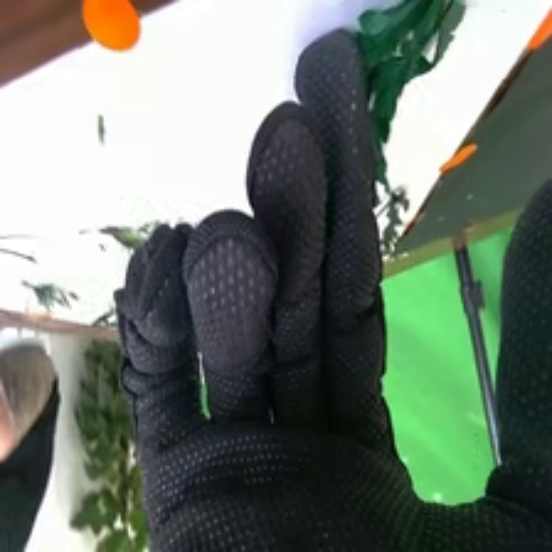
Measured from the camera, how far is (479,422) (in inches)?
45.33

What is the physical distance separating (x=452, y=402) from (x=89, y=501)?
281.8 centimetres

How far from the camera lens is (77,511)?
2.366m

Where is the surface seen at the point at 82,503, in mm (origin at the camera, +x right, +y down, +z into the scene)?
(-1711, 1131, 2407)

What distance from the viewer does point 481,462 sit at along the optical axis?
1134 mm

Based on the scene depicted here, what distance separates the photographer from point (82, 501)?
2.414 metres

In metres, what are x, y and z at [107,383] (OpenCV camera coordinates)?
(-1.565, 0.562, 2.523)

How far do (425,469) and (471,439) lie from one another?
0.707 feet

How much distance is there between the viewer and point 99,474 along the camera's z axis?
2.486 m

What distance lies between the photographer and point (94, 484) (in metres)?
2.480

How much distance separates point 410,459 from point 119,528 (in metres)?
2.499

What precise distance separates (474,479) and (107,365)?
9.132ft

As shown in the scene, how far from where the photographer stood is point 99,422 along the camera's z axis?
2.489 meters

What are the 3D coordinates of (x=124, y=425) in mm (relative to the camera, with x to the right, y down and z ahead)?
(-1393, 770, 2498)

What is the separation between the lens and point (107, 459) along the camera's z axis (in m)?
2.492

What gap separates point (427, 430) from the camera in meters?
1.144
